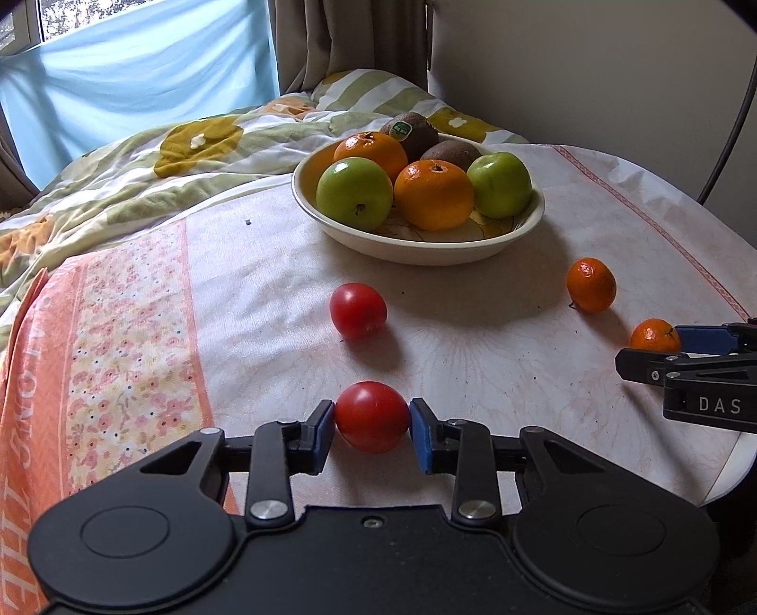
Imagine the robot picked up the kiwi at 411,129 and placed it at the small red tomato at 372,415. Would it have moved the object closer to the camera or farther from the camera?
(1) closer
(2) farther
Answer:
(1) closer
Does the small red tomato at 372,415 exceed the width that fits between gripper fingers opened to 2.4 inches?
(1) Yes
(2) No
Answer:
(2) No
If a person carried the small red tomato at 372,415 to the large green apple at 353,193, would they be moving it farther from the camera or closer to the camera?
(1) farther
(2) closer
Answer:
(1) farther
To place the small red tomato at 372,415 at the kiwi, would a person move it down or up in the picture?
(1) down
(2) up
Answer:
(2) up
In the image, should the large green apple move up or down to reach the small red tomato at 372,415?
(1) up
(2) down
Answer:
(2) down
